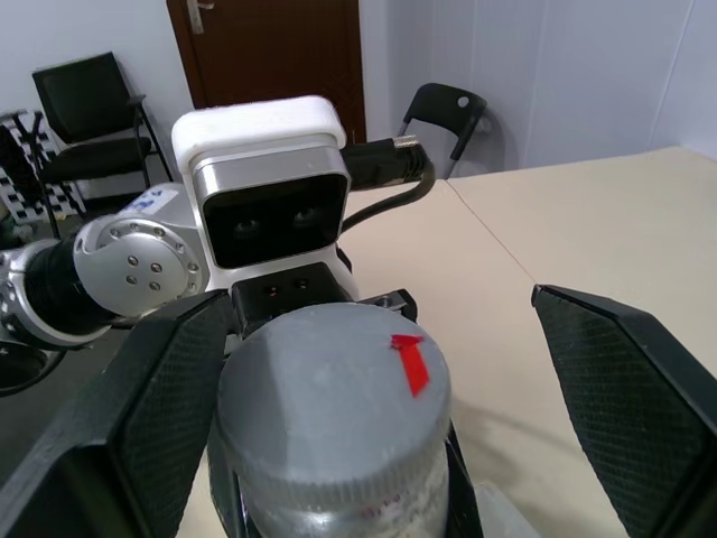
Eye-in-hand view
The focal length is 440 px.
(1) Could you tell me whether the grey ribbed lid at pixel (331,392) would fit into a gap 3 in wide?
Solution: Yes.
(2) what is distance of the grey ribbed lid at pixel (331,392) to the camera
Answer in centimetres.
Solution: 7.8 cm.
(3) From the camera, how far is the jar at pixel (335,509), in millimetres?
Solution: 68 mm.
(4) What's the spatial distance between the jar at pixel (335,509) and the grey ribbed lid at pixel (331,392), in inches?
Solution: 0.7 in.
